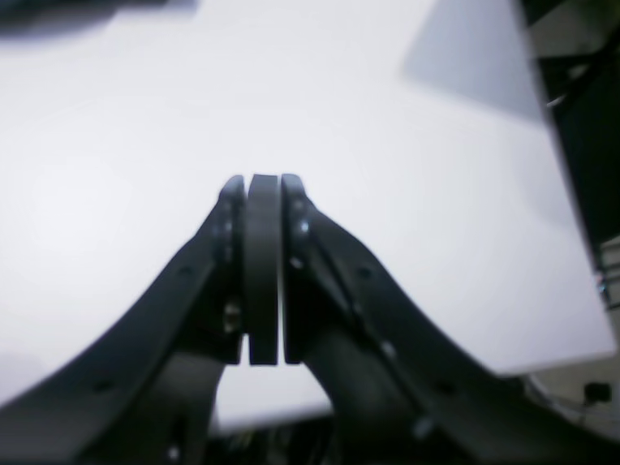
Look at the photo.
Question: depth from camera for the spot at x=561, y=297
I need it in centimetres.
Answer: 33.9 centimetres

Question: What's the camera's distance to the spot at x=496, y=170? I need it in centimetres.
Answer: 34.2 centimetres

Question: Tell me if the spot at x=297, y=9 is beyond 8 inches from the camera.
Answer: Yes

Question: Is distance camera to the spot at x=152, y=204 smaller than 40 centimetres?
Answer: Yes

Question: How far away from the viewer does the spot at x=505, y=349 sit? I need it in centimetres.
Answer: 28.9 centimetres

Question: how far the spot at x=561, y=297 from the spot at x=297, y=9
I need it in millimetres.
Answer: 281 millimetres

